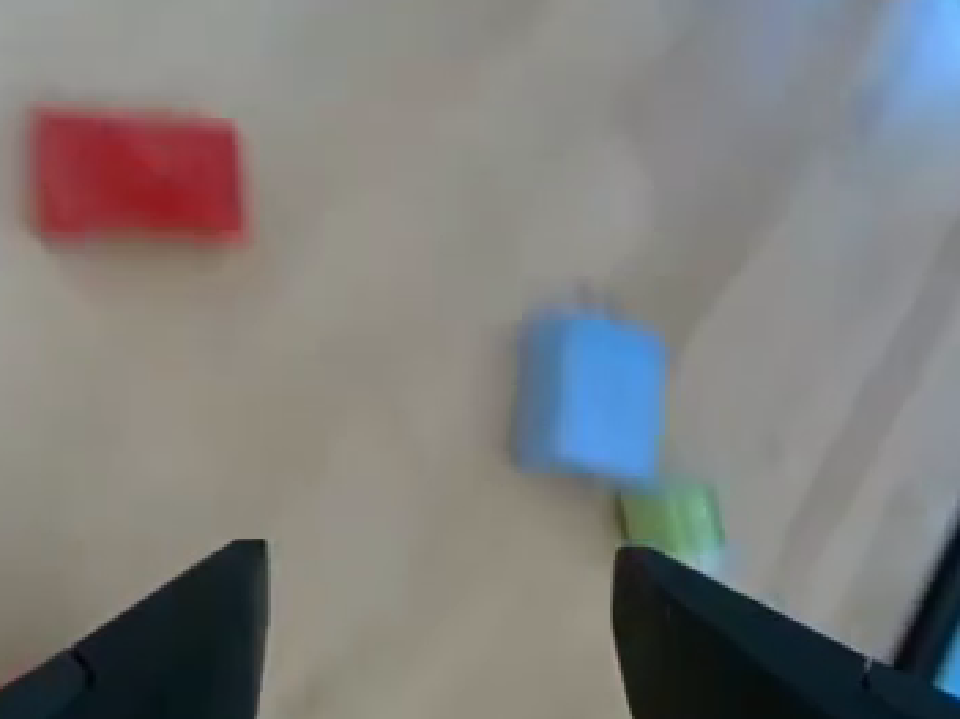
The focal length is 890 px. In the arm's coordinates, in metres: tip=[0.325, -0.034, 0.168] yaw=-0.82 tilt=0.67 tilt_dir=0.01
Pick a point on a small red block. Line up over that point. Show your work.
Small red block: at (138, 173)
Where the gripper would land: (115, 559)
Gap right in the picture ≈ -0.002 m
Gap up in the picture ≈ 0.112 m
Picture right, in the arm's axes = (cos(yaw), sin(yaw)) = (cos(-0.82), sin(-0.82)) = (0.682, -0.731)
Picture up, in the arm's axes = (-sin(yaw), cos(yaw)) = (0.731, 0.682)
Move = gap right · picture right + gap up · picture up = -0.002 · (0.682, -0.731) + 0.112 · (0.731, 0.682) = (0.081, 0.078) m
Goal = tip + move = (0.325, -0.034) + (0.081, 0.078) = (0.406, 0.044) m
Distance to move = √(0.081² + 0.078²) = 0.112 m
Lined up before the move (within 0.02 m)? 0.112 ≥ 0.02, so no
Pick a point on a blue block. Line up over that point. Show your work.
Blue block: at (594, 359)
Where the gripper would land: (115, 559)
Gap right in the picture ≈ 0.158 m
Gap up in the picture ≈ 0.068 m
Picture right, in the arm's axes = (cos(yaw), sin(yaw)) = (cos(-0.82), sin(-0.82)) = (0.682, -0.731)
Picture up, in the arm's axes = (-sin(yaw), cos(yaw)) = (0.731, 0.682)
Move = gap right · picture right + gap up · picture up = 0.158 · (0.682, -0.731) + 0.068 · (0.731, 0.682) = (0.157, -0.069) m
Goal = tip + move = (0.325, -0.034) + (0.157, -0.069) = (0.482, -0.103) m
Distance to move = √(0.157² + (-0.069)²) = 0.171 m
Lined up before the move (within 0.02 m)? 0.171 ≥ 0.02, so no
